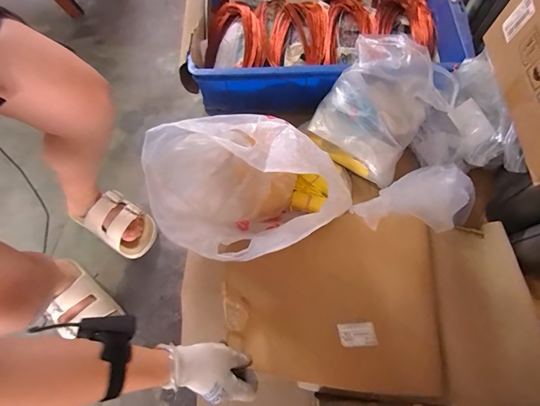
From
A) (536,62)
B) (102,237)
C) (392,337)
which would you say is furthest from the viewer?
(102,237)

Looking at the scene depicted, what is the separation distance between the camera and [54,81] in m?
0.521

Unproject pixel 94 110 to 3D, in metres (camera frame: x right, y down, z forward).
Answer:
(-0.283, -0.149, 0.554)

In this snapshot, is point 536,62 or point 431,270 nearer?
point 536,62

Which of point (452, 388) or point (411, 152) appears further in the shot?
point (411, 152)

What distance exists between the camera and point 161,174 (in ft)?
2.165

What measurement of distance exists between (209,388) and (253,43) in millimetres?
804

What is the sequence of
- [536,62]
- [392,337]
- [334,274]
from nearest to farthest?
[536,62]
[392,337]
[334,274]

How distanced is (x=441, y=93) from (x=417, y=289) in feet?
1.403

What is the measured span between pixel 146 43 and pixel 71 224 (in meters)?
0.706

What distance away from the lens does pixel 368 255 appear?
767 millimetres

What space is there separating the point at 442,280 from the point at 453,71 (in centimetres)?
44.8

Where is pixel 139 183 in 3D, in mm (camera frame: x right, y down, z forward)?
(-398, -61, 1047)

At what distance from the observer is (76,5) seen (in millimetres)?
1241

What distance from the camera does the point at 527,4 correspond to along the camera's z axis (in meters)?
0.609

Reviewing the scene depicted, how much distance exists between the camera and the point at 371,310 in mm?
738

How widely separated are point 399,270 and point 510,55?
476 millimetres

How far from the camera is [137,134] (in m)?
1.046

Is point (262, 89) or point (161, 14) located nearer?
point (262, 89)

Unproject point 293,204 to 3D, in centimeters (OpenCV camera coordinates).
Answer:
(5.3, 0.4, 79.7)

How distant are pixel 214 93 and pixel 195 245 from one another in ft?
1.333

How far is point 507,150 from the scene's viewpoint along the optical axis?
68.6cm

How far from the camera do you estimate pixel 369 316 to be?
2.409 feet
